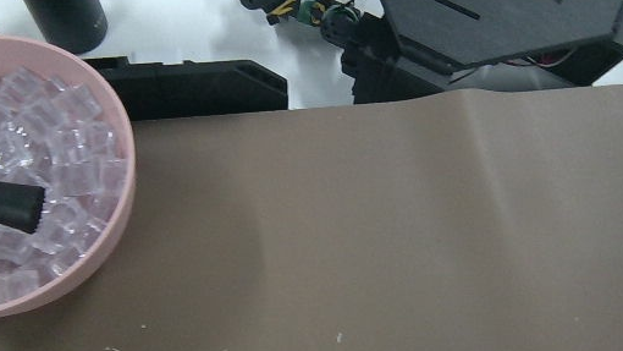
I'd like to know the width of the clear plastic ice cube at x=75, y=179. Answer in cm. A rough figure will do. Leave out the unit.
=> 3
